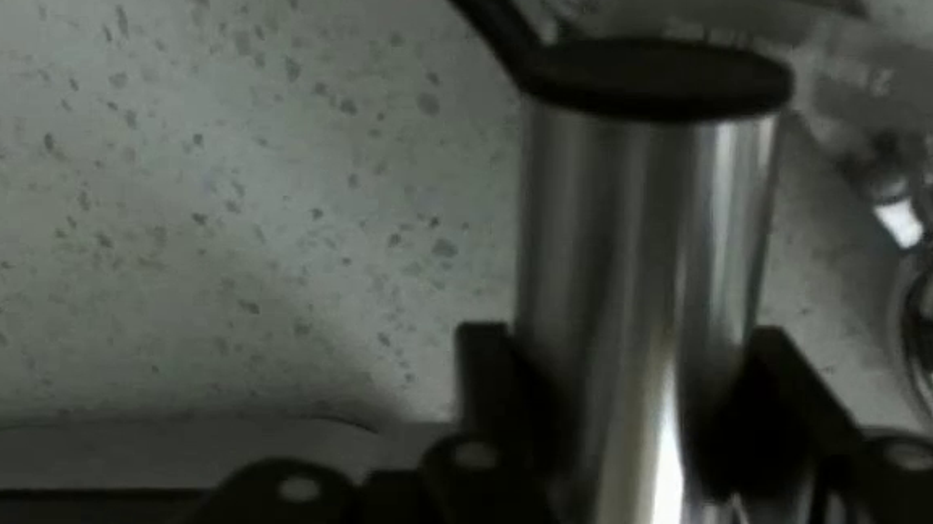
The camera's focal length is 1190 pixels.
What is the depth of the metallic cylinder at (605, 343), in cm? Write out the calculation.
Physical span ≈ 2.7 cm
Opposite edges: (516, 333), (739, 359)
Span in pixels = sqrt((739 - 516)^2 + (359 - 333)^2) = 225 px
Distance from the camera = focal length * physical span / span in pixels = 1190 * 2.7 / 225 = 14.3 cm
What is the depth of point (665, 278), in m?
0.14
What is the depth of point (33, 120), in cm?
24.5
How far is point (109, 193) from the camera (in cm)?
24.3
